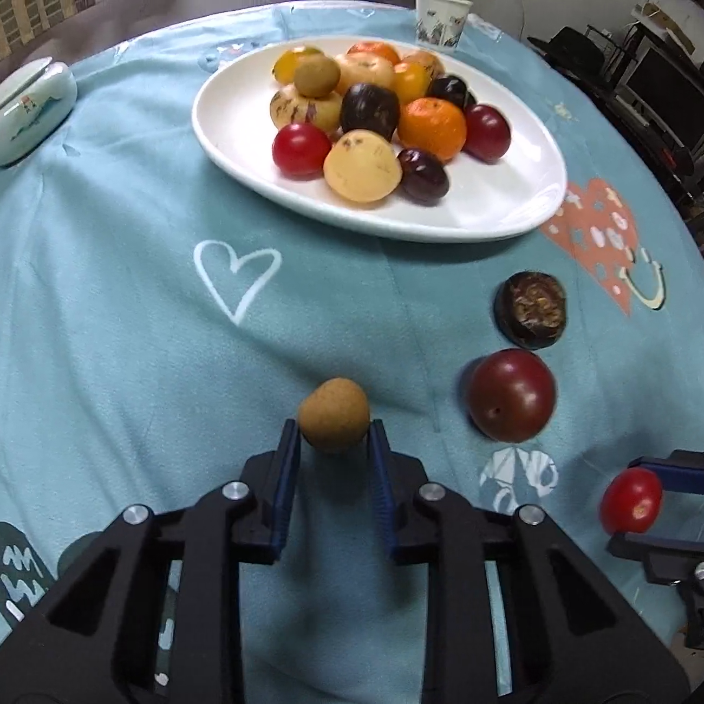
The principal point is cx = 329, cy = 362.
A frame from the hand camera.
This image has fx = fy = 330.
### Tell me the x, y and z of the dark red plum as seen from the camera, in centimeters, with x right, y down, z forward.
(6.7, 1.9, 11.1)

